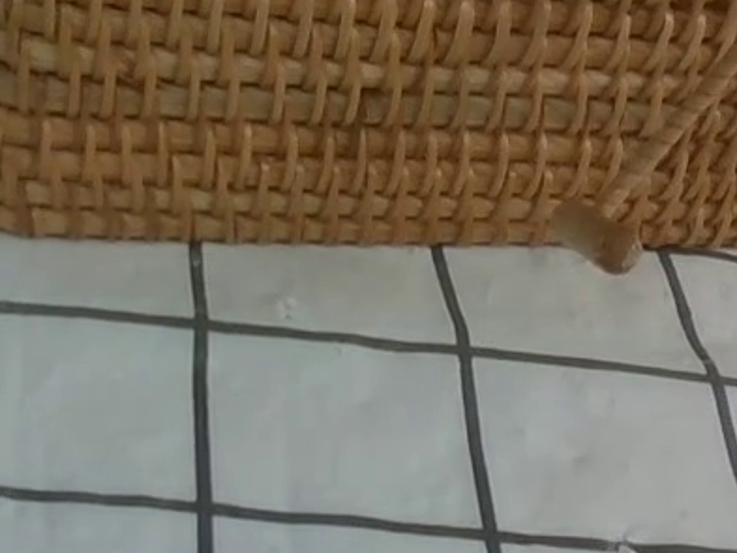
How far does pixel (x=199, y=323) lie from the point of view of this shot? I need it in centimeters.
31.1
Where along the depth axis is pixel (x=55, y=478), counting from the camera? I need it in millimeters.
276
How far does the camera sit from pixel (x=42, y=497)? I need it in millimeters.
273
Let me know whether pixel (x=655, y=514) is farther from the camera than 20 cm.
yep
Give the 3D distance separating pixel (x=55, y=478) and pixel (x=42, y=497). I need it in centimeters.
0.4
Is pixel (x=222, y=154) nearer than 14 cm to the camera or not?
nope
